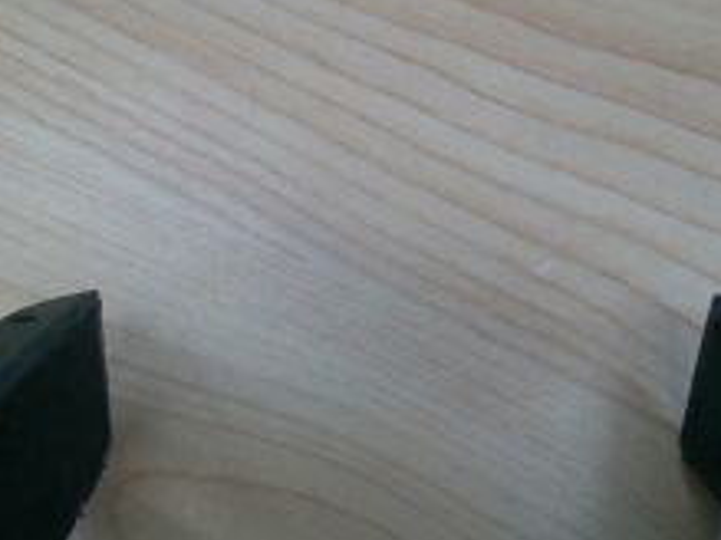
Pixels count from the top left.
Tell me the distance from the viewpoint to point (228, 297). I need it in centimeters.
11.2 centimeters or so.

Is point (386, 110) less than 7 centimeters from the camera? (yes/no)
No.

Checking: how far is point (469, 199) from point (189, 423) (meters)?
Just about 0.059 meters.

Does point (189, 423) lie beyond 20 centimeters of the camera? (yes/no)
No.

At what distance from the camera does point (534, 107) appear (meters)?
Somewhere near 0.133 meters.

